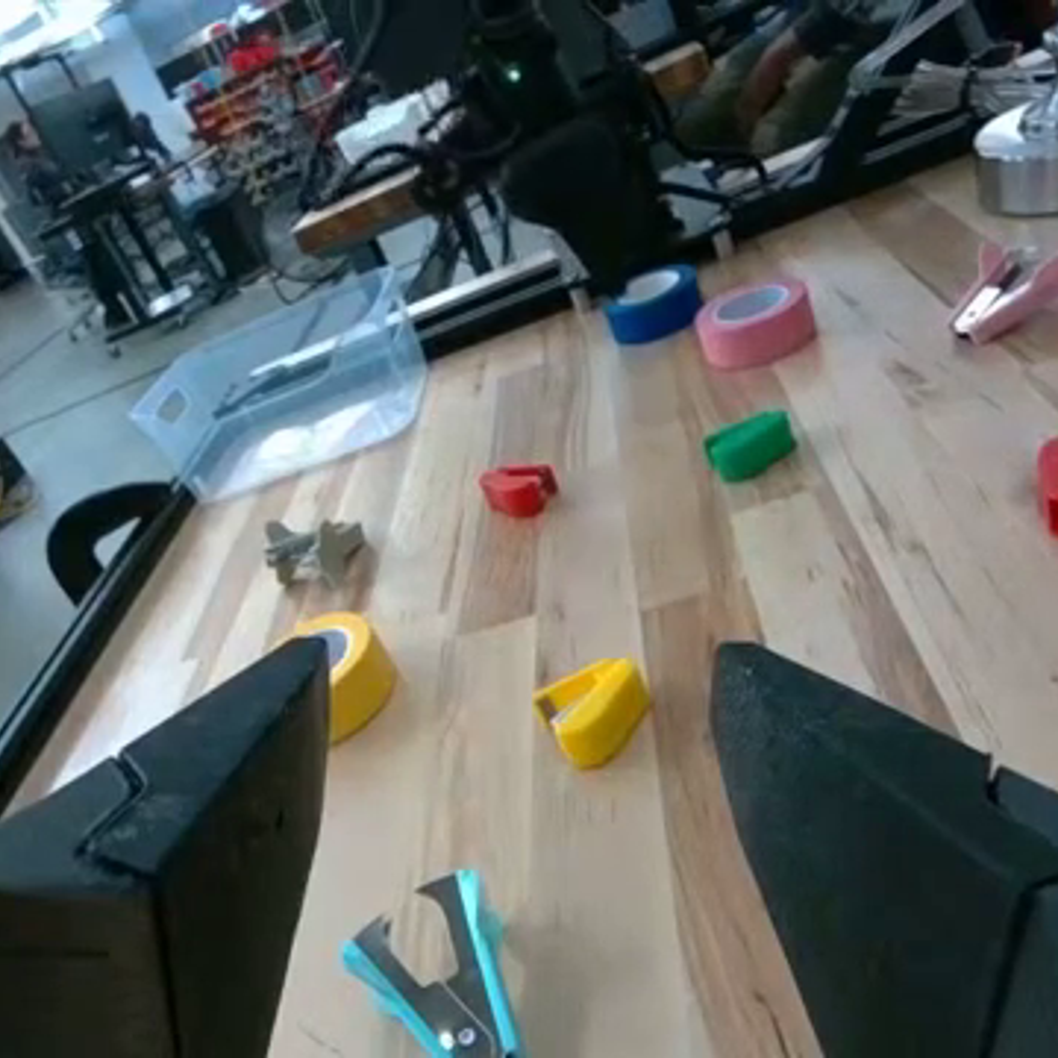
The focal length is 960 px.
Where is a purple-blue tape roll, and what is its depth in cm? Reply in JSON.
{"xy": [656, 307], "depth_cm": 59.5}
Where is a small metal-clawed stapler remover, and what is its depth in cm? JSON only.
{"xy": [454, 1012], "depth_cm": 25.3}
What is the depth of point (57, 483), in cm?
413.6
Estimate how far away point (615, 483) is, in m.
0.478
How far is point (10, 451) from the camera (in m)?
4.372
